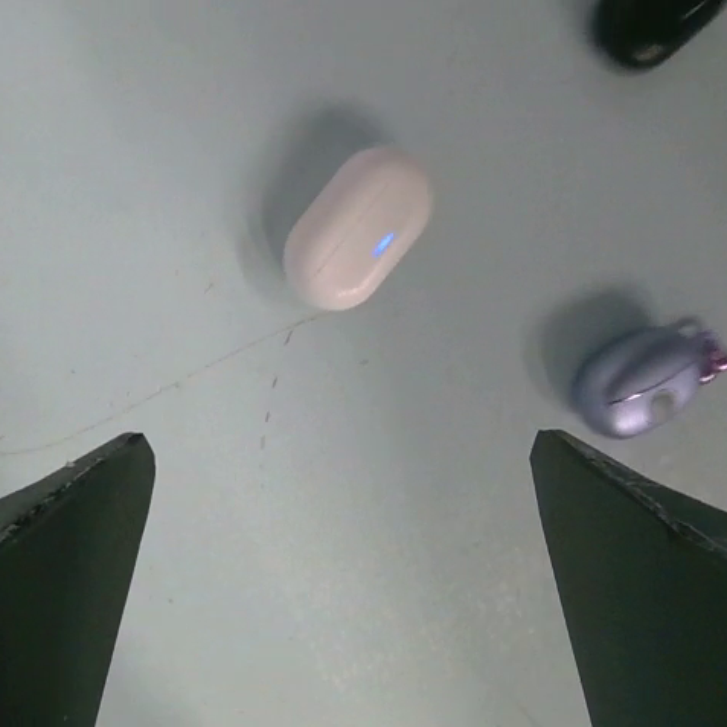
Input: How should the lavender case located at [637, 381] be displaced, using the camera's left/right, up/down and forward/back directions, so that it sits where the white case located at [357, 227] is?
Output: left by 0.129 m; up by 0.058 m; back by 0.060 m
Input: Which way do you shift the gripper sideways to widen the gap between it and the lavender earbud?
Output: left
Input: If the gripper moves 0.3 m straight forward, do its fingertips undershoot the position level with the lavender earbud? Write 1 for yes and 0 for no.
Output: 0
